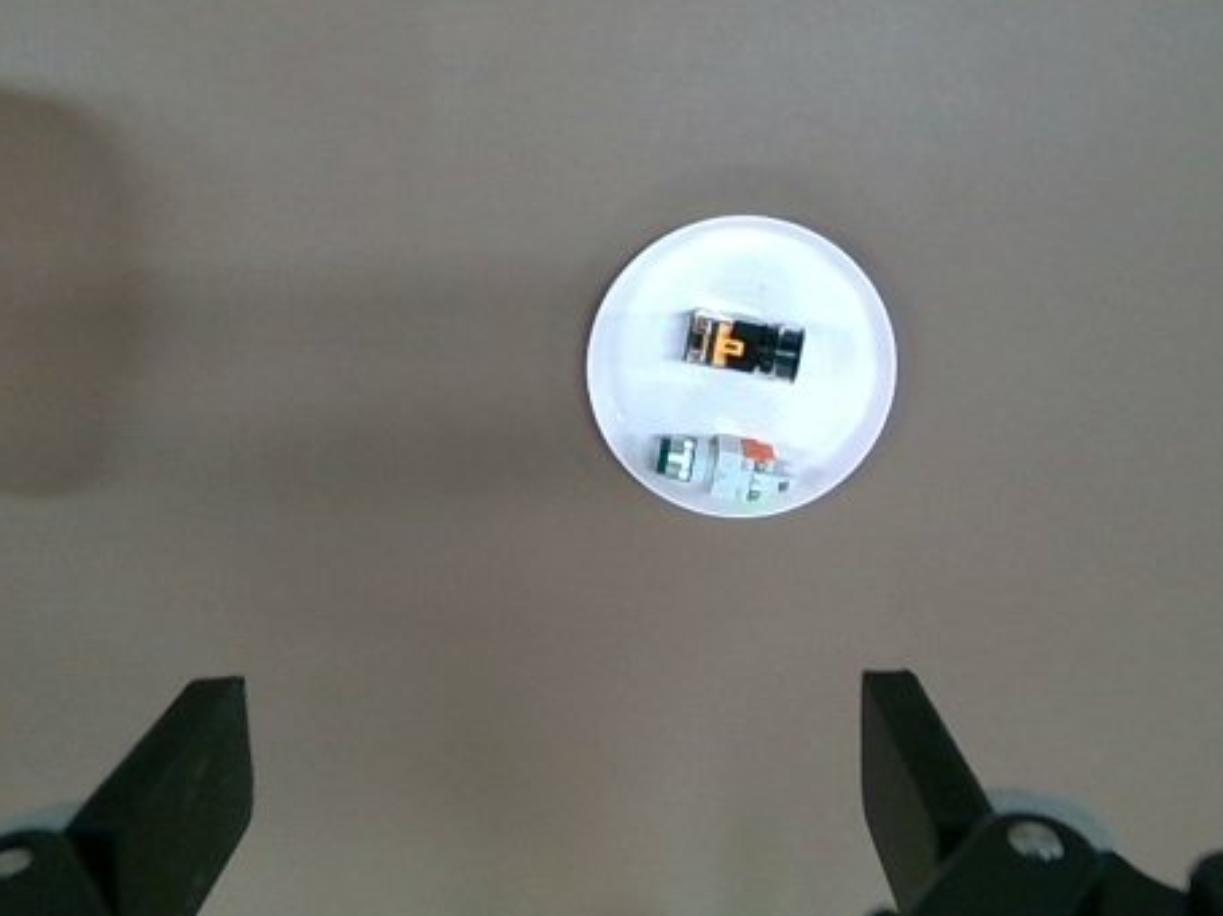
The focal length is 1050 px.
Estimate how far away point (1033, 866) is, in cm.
10.0
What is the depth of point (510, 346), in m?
0.65
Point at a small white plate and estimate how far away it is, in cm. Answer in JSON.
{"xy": [752, 268], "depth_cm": 63.0}
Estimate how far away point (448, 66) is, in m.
0.62
